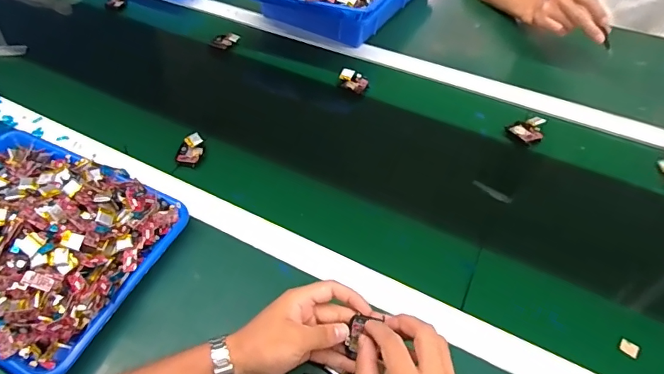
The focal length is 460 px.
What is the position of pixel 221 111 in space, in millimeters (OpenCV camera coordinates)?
(-245, -163, 980)

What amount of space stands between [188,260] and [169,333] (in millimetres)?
82

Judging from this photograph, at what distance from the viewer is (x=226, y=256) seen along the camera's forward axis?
1.745 feet

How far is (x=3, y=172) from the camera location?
54.1 cm

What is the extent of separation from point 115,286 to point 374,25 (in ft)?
2.037

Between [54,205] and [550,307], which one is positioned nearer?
[54,205]

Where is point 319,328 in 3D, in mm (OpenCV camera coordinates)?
(-14, 132, 429)

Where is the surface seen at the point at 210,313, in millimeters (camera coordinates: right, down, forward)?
(-141, 145, 512)

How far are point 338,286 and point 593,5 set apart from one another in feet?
2.090

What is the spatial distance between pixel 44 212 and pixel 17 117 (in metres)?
0.288

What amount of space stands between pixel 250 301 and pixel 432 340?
0.228m

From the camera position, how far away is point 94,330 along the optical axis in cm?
44.2

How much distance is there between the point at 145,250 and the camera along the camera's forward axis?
20.07 inches

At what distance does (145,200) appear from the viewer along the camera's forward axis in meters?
0.540

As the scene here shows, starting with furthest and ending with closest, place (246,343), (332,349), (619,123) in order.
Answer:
(619,123), (332,349), (246,343)

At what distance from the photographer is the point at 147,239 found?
0.518 m

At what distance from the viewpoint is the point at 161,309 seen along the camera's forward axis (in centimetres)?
48.6

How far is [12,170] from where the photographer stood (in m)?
0.547

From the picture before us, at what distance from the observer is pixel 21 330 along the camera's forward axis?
0.417 metres

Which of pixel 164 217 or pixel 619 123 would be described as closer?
pixel 164 217

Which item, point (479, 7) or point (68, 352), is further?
point (479, 7)

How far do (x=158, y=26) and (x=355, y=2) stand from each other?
457mm

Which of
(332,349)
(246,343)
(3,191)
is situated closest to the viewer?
(246,343)
